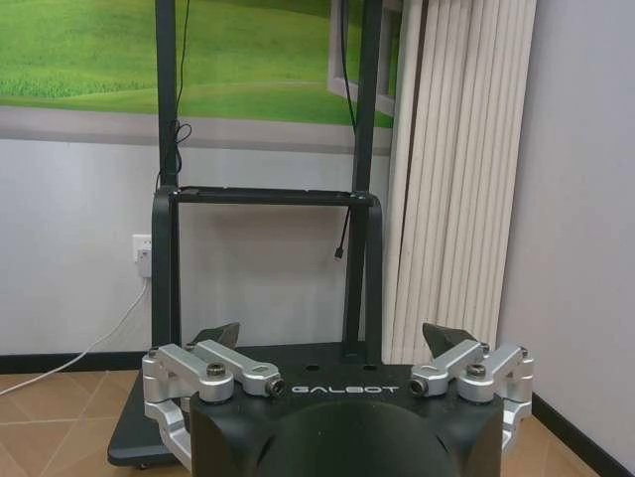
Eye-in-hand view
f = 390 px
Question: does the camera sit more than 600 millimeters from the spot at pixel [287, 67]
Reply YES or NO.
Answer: YES

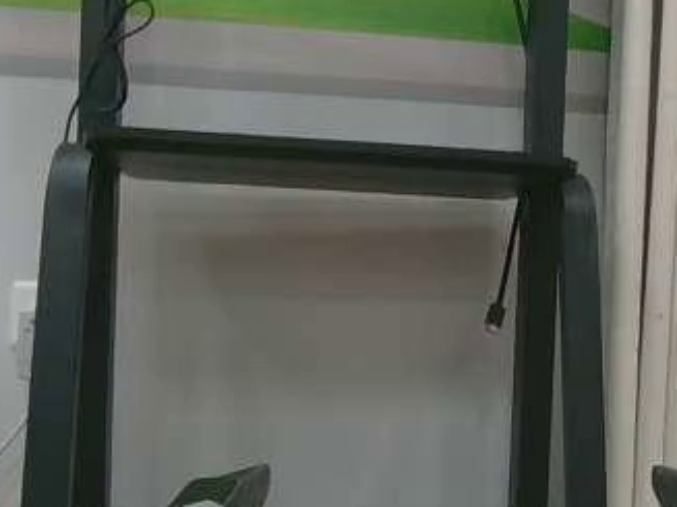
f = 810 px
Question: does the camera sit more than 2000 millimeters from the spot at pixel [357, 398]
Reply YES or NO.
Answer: NO

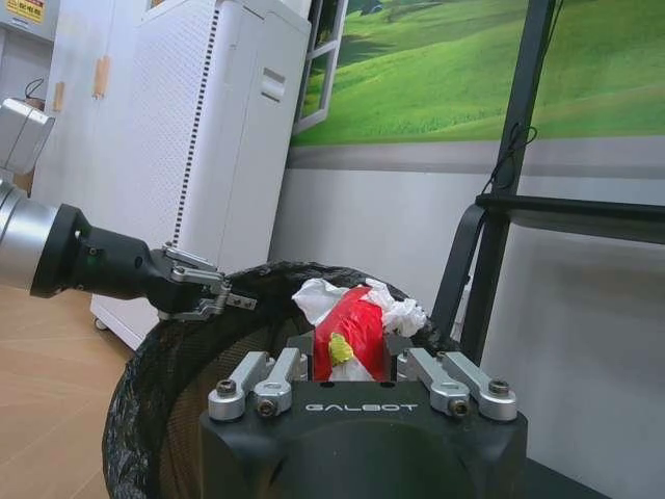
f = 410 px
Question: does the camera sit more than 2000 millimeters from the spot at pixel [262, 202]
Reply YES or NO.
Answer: NO

